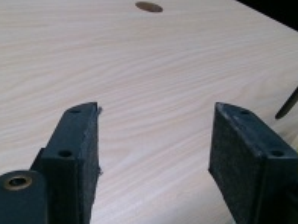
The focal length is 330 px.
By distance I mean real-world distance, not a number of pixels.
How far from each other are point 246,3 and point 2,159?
1.43 meters

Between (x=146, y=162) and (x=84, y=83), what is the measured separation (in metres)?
0.12

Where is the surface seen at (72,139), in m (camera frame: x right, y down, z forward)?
(-0.019, 0.007, 0.082)

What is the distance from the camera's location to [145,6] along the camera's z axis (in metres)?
0.58

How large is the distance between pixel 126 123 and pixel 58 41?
0.553ft

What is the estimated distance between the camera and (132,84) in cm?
37.2

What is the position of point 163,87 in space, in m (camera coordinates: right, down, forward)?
(0.016, -0.027, 0.380)

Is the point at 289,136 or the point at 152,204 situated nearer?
the point at 152,204

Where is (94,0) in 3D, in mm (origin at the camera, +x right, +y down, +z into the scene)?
(-91, -184, 558)

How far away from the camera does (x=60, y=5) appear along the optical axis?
51.0cm

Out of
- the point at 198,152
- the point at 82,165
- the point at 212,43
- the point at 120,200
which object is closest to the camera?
the point at 82,165

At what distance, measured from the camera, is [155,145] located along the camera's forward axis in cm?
29.9

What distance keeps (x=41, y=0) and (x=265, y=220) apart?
50.9 centimetres

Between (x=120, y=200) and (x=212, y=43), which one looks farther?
(x=212, y=43)

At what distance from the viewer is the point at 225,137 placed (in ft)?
0.33

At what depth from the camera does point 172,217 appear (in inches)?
9.41

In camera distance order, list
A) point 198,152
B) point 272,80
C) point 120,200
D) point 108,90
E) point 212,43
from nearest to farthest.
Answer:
point 120,200 → point 198,152 → point 108,90 → point 272,80 → point 212,43

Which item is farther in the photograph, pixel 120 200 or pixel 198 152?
pixel 198 152

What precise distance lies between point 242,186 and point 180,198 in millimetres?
174

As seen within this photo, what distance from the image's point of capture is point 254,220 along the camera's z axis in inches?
3.26

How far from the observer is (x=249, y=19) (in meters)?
0.66

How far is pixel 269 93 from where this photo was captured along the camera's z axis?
0.43 meters

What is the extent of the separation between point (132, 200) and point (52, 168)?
17.6 cm
